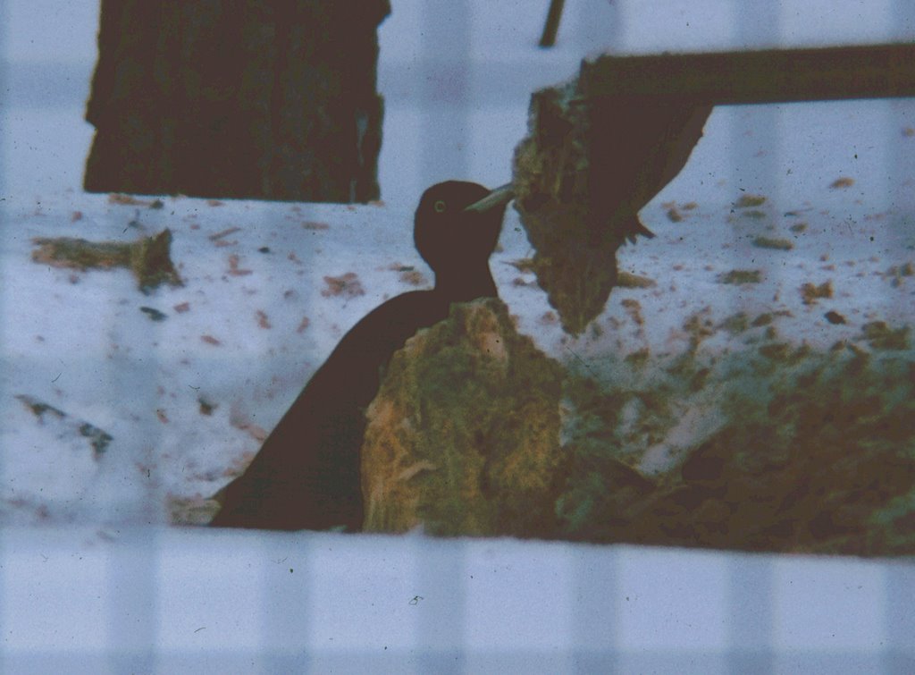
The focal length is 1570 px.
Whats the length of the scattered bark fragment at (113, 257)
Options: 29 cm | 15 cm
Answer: 15 cm
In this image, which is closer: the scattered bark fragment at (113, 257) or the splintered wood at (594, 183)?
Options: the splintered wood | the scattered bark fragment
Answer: the splintered wood
